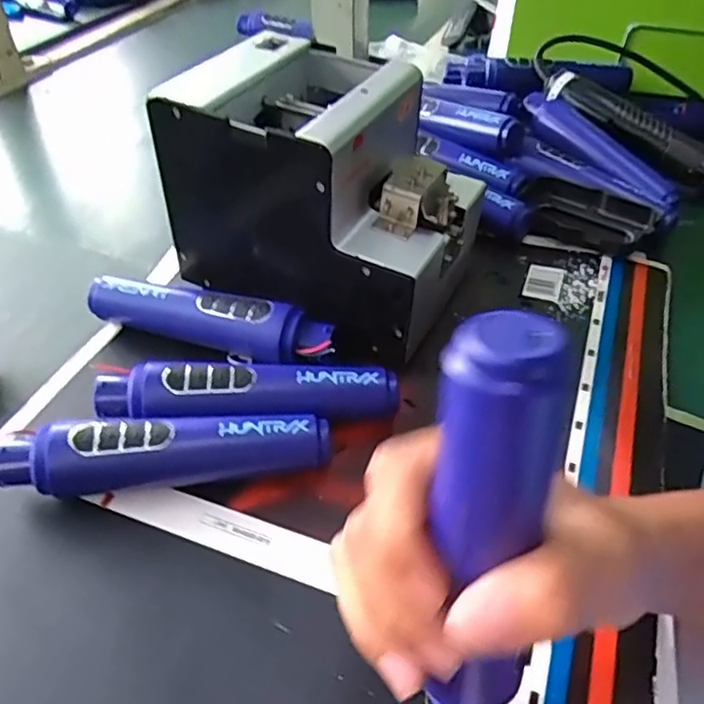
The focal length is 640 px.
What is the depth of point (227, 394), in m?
0.35
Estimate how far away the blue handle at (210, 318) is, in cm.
42.5
